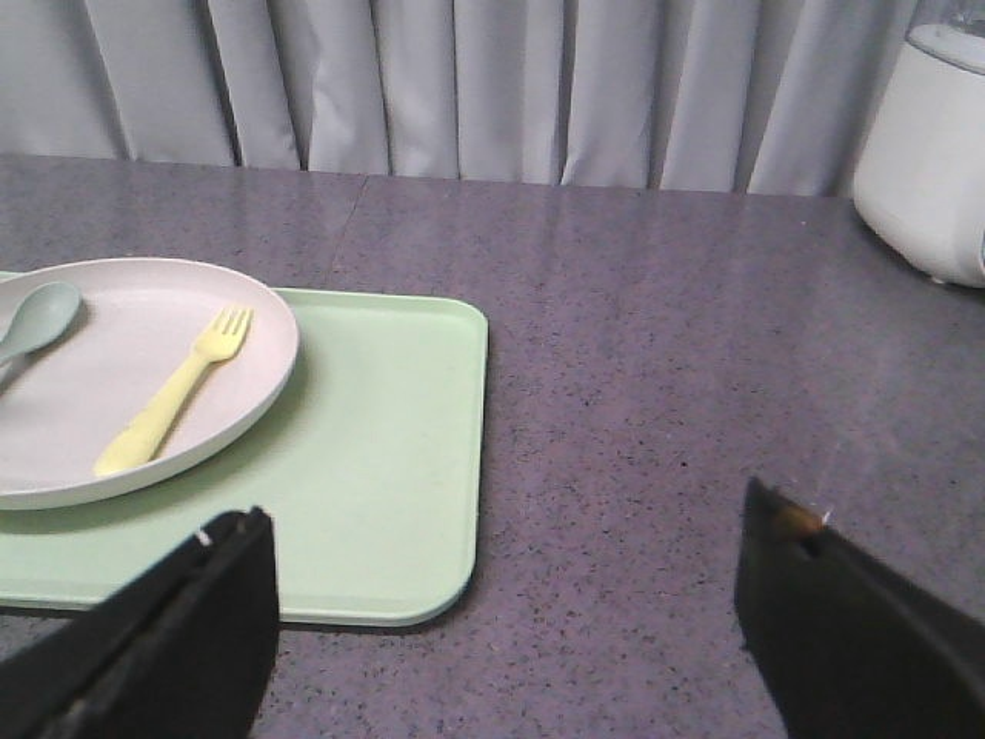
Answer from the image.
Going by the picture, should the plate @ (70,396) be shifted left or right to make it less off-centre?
right
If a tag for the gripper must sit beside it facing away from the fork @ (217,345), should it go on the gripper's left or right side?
right
